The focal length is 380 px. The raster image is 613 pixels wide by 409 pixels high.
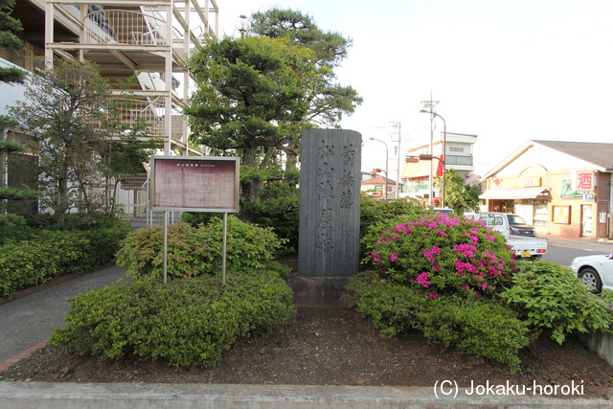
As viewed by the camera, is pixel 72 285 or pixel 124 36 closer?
pixel 72 285

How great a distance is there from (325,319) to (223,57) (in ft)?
20.1

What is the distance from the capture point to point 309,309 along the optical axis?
549 centimetres

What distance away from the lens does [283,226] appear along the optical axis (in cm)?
845

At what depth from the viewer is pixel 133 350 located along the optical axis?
3.56 metres

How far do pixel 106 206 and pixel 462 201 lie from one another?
91.1 feet

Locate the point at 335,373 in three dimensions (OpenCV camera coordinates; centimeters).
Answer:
(28, 160, 357)

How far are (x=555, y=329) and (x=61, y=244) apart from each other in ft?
25.4

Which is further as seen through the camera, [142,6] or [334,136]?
[142,6]

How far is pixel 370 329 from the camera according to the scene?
14.6 ft

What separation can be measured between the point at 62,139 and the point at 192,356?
7142 mm

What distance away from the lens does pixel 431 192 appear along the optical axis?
28.4 metres

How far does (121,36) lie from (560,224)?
2785cm

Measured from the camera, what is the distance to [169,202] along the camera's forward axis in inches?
182

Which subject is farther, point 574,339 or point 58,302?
point 58,302

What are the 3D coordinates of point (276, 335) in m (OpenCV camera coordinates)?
(-0.34, 1.47, 4.23)

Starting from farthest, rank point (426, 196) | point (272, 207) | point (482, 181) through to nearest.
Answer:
point (426, 196) → point (482, 181) → point (272, 207)

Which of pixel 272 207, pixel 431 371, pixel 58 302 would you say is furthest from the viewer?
pixel 272 207

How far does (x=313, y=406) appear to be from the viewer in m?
3.07

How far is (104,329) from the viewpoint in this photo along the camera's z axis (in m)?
3.37

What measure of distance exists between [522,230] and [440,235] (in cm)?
1155

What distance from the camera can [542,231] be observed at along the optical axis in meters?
26.7

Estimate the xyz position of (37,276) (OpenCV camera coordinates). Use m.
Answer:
(-4.42, 1.18, 6.20)
